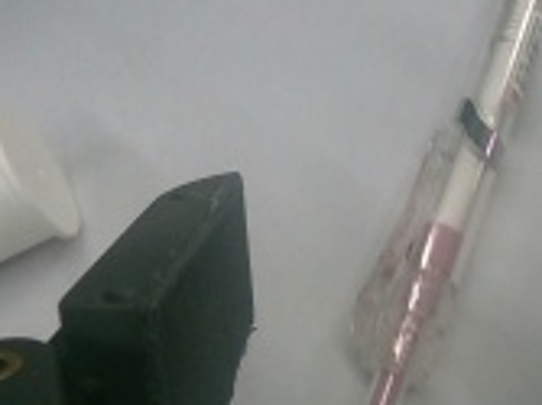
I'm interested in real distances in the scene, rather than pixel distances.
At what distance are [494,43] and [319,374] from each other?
7.5 cm

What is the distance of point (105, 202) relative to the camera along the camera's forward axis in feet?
0.50

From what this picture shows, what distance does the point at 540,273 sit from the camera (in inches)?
4.77

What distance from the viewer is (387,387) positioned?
0.12 meters

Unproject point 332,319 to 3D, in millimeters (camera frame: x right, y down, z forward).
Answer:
(11, 21, 127)

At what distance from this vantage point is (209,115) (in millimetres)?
158

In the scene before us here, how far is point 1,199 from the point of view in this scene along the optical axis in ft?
0.44

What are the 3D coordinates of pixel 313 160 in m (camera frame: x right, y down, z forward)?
(0.009, -0.009, 0.145)

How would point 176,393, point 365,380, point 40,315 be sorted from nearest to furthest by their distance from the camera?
1. point 176,393
2. point 365,380
3. point 40,315

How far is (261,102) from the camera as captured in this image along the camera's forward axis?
156 millimetres

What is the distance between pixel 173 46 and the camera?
17.0cm

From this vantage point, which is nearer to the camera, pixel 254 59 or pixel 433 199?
pixel 433 199

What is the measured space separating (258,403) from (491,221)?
5.4cm

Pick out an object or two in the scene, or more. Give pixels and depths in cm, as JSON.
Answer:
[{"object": "pen", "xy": [465, 163], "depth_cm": 12.9}]

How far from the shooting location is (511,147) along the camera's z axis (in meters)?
0.14

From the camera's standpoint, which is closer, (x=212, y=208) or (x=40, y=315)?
(x=212, y=208)

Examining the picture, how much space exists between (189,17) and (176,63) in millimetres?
14
